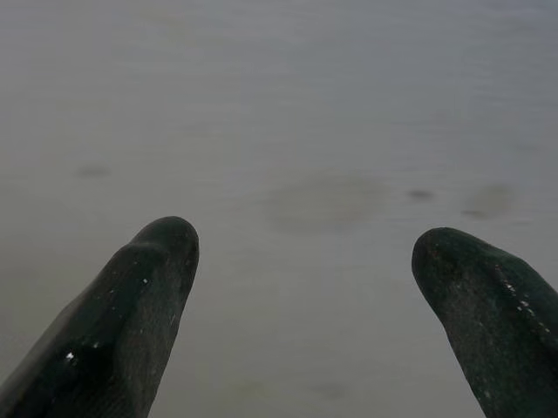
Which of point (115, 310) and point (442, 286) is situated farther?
point (442, 286)

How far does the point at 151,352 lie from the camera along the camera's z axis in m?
0.072

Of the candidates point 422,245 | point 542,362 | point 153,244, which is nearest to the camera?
point 542,362

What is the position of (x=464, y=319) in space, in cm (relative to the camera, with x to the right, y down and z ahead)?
(4.1, 2.5, 7.9)

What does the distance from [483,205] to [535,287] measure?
0.222 metres

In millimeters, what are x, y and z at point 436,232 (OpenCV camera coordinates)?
(43, 7, 99)

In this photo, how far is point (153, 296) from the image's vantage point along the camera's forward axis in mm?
71

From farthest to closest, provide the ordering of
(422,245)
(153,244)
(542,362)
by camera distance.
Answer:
(422,245) → (153,244) → (542,362)

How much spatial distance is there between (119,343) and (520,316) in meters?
0.071

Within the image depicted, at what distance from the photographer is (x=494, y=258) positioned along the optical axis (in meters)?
0.077

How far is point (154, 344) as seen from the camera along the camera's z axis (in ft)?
0.242

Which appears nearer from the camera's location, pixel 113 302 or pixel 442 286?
pixel 113 302

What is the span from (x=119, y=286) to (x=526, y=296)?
76 mm

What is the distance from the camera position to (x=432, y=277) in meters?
0.094

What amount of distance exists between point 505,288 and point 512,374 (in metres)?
0.016

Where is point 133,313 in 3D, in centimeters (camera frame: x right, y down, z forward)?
(-2.6, 1.9, 6.3)

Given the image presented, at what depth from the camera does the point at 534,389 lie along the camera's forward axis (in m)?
0.060

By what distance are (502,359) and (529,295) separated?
0.013 m

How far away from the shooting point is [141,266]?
0.071 m

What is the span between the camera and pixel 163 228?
0.092m

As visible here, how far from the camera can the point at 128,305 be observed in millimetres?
63

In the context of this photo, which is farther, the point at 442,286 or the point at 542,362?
the point at 442,286
